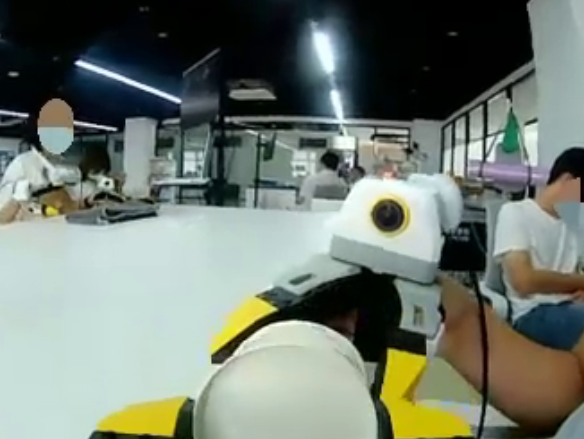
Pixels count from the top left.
Okay, how far behind the tabletop at x=67, y=337 does the point at x=552, y=228 sit?
838 millimeters.
Which is more close to camera, the point at x=489, y=128 or the point at x=58, y=384?
The point at x=58, y=384.
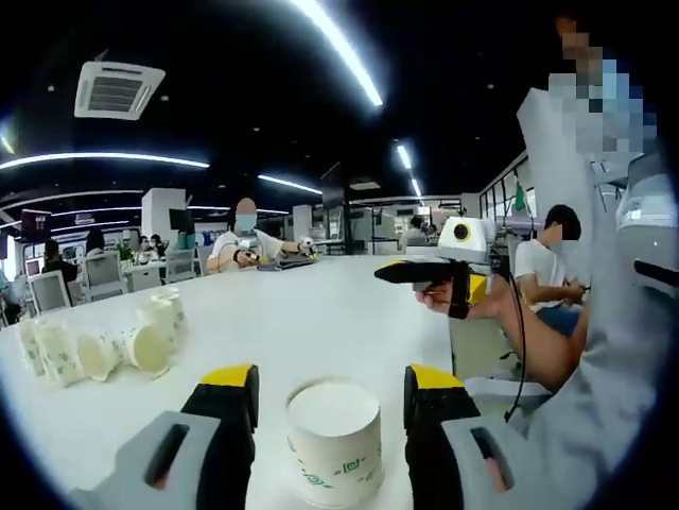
Okay, how far behind the white paper cup at x=334, y=444 does the point at x=435, y=298 sit?
222 millimeters.
Which is more close to camera, the point at x=218, y=264 or the white table at x=318, y=319?
The white table at x=318, y=319.
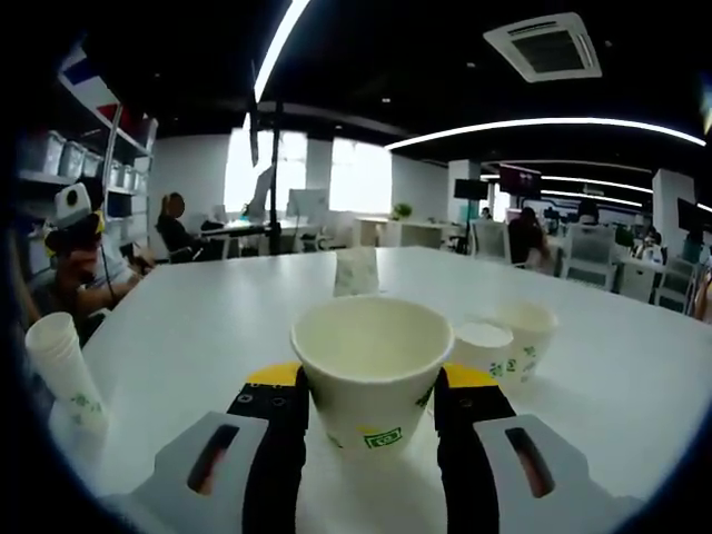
Okay, how far behind the white tabletop at x=213, y=323 does the inverted cup at x=356, y=272 sit?
114 millimeters.
Which is more close to camera, the point at x=339, y=332 or the point at x=245, y=303?
The point at x=339, y=332.
